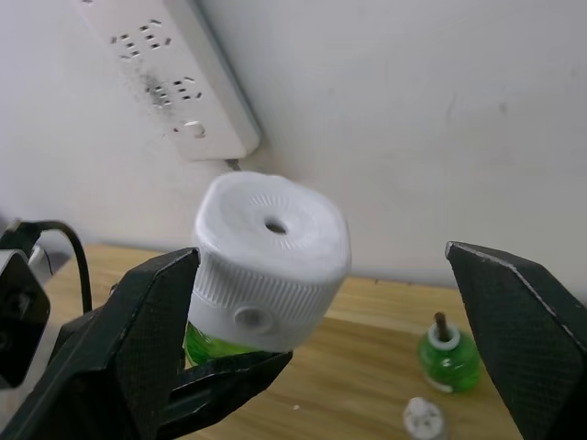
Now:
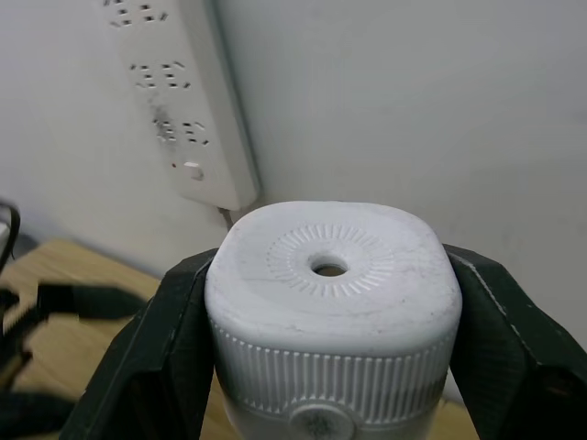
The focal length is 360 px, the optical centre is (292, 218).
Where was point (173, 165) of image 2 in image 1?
[175, 130]
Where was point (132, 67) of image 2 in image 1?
[113, 40]
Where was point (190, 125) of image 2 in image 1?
[180, 82]
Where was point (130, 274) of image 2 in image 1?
hidden
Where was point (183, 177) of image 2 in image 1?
[186, 139]
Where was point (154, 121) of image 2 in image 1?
[147, 90]
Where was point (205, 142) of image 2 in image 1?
[199, 95]
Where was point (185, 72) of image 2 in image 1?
[163, 28]
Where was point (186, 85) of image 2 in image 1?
[167, 41]
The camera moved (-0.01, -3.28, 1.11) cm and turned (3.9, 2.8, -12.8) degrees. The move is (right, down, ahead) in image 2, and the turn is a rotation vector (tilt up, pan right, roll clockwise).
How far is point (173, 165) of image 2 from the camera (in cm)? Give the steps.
Match in image 1: (175, 130)
Lens distortion: small
Without the rotation = (175, 130) rotated by (-3.9, -2.8, 12.8) degrees = (177, 129)
Parallax in y = 129 − 165 = -36 px
Pixels from centre = 129 − 218 = -89 px
Depth = (focal length × move down − pixels from centre × move ahead) ÷ parallax = (360 × (-3.28) − (-89) × 1.11) ÷ (-36) = (-1180.8 − (-98.79)) ÷ (-36) = -1082.01 ÷ (-36) = 30.1 cm
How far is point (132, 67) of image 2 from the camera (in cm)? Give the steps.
Match in image 1: (113, 40)
Lens distortion: small
Without the rotation = (113, 40) rotated by (-3.9, -2.8, 12.8) degrees = (138, 30)
Parallax in y = 30 − 67 = -37 px
Pixels from centre = 30 − 218 = -188 px
Depth = (focal length × move down − pixels from centre × move ahead) ÷ parallax = (360 × (-3.28) − (-188) × 1.11) ÷ (-37) = (-1180.8 − (-208.68)) ÷ (-37) = -972.12 ÷ (-37) = 26.3 cm
